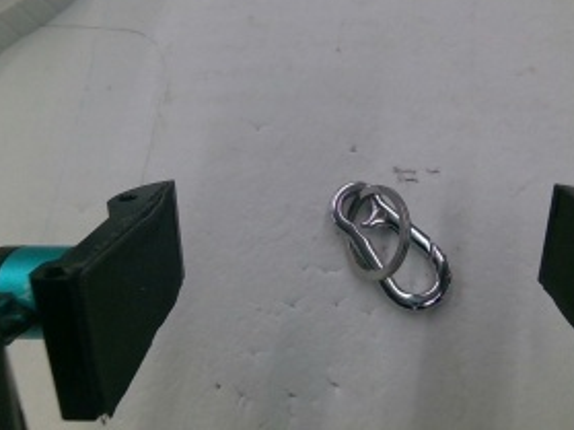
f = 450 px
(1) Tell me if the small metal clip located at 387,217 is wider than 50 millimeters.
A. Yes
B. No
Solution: B
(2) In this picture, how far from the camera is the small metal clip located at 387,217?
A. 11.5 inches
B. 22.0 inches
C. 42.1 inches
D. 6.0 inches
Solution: D
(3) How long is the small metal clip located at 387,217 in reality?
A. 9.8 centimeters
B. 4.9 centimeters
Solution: B
